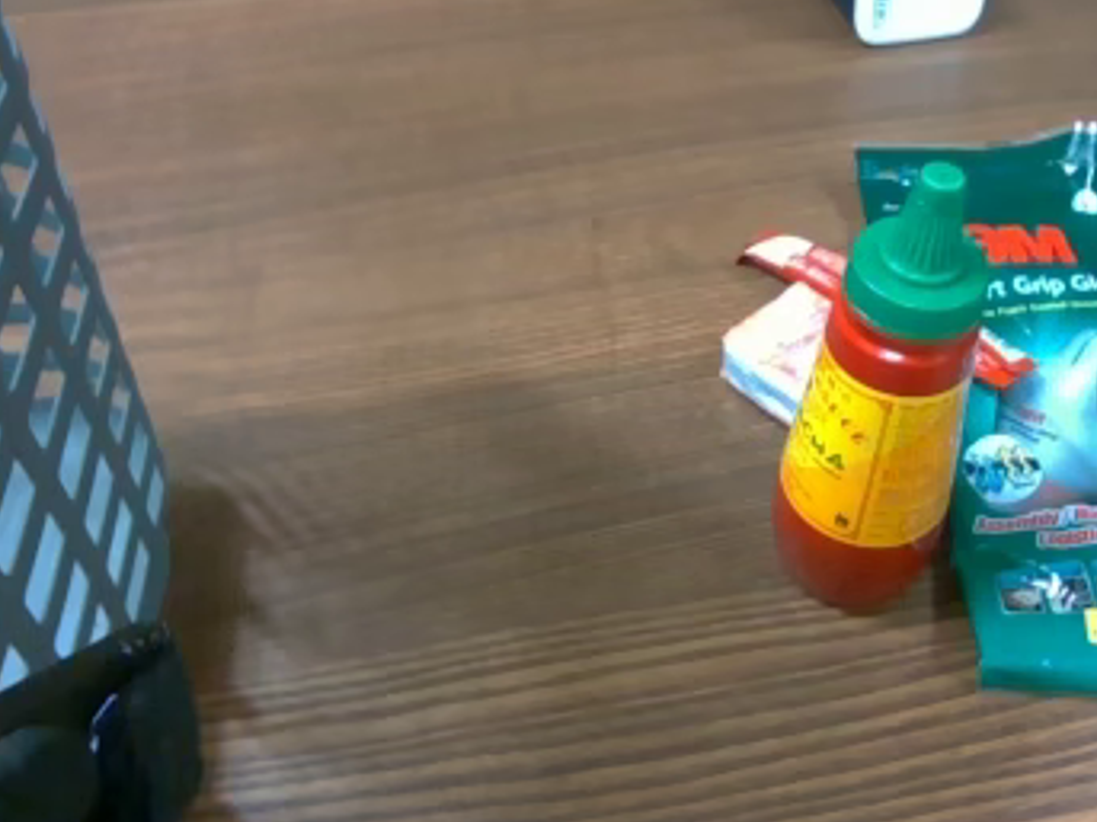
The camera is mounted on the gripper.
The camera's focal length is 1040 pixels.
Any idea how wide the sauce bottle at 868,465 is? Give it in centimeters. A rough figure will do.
5
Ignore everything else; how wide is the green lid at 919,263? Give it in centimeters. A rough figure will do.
3
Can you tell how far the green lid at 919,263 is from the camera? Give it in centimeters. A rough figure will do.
29
